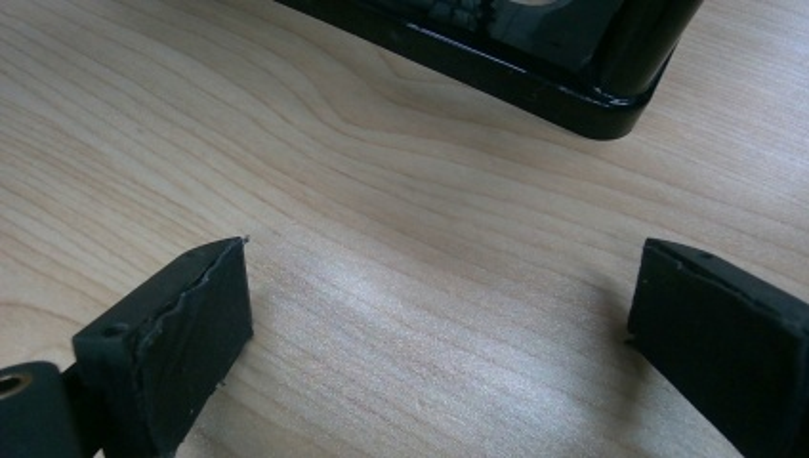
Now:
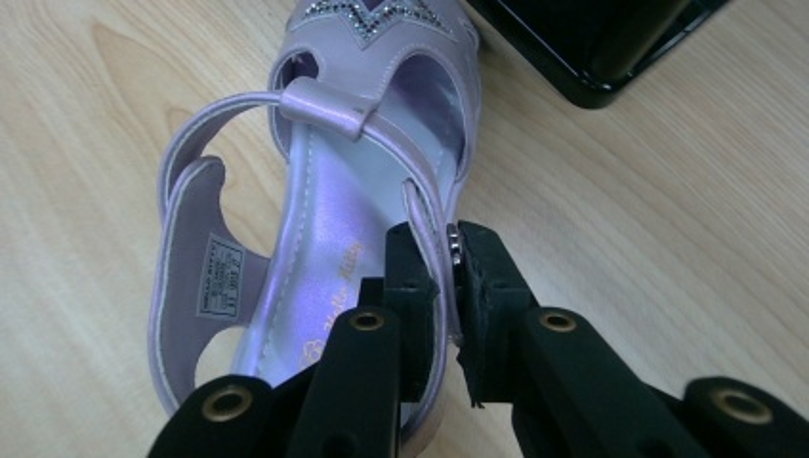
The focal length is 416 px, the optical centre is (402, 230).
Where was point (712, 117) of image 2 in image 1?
[757, 110]
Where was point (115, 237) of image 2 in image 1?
out of view
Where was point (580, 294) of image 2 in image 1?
hidden
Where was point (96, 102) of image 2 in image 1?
out of view
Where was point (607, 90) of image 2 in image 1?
[628, 107]
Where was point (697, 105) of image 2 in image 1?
[731, 102]
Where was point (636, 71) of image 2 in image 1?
[655, 76]
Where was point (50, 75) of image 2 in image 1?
out of view
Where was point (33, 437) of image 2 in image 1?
out of view
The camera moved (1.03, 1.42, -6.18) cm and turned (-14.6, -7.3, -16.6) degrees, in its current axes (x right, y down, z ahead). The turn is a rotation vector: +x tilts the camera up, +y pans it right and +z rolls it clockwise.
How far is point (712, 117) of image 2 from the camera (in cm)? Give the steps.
Same point in image 1: (757, 110)
Lens distortion: small
Corrected for the turn = (757, 110) rotated by (14.6, 7.3, 16.6) degrees = (941, 105)
Disparity in x = 941 - 712 = 229 px
Pixels from centre = 941 - 402 = 539 px
Depth = (focal length · move right - pixels from centre · move ahead) / disparity = (416 · 1.03 - 539 · (-6.18)) / 229 = (428.48 - (-3331.02)) / 229 = 3759.5 / 229 = 16.4 cm
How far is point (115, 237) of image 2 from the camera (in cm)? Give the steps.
Same point in image 1: out of view, so can't triangulate
Estimated depth ≈ 15.8 cm
